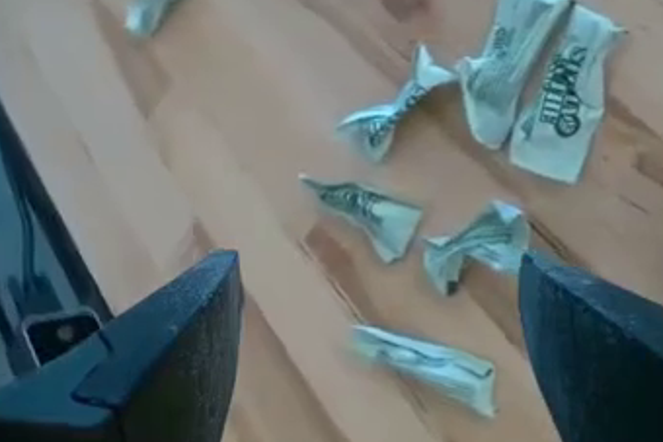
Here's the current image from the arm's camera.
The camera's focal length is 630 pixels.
Question: Is the pixel column number of the thin white packet seen at x=441, y=367 higher than that of the image's centre column?
Answer: Yes

Question: If the robot clears objects from left to right in the image, which does it pick first, the green-and-white packet seen at x=554, y=133 or the thin white packet seen at x=441, y=367?
Answer: The thin white packet

Question: After applying np.flipud to the image, which would appear higher, the green-and-white packet seen at x=554, y=133 or the thin white packet seen at x=441, y=367?
Answer: The thin white packet

Question: Shifting the gripper to the camera's right: is that moving closer to the green-and-white packet seen at x=554, y=133?
Answer: Yes

